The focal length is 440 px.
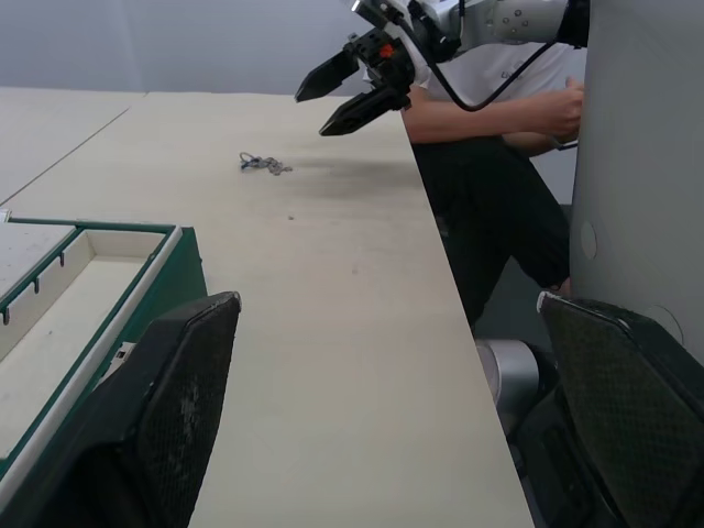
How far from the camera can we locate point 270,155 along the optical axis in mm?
485

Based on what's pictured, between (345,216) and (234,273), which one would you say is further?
(345,216)

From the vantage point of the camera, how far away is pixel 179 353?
2.68 inches

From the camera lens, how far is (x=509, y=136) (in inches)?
33.13

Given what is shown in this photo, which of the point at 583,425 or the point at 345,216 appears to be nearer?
the point at 583,425

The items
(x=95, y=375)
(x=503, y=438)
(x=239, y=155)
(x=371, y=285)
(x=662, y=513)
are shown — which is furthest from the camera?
(x=239, y=155)

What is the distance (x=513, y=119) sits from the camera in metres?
0.82

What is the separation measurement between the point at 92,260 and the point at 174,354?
0.22 m

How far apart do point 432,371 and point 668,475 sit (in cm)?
18.6

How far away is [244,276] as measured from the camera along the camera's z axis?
1.015 ft

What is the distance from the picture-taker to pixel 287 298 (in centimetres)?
29.2

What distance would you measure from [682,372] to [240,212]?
356 millimetres

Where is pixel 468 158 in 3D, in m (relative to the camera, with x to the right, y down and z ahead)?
(0.225, -0.197, 0.835)

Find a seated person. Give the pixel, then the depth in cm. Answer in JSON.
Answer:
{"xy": [495, 165], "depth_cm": 82.5}

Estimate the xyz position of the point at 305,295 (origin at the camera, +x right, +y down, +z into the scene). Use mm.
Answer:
(-31, 23, 295)

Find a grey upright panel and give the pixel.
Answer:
(637, 165)

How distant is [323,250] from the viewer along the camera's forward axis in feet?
1.11

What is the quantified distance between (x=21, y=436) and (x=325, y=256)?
0.704 ft

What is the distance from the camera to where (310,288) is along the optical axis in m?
0.30
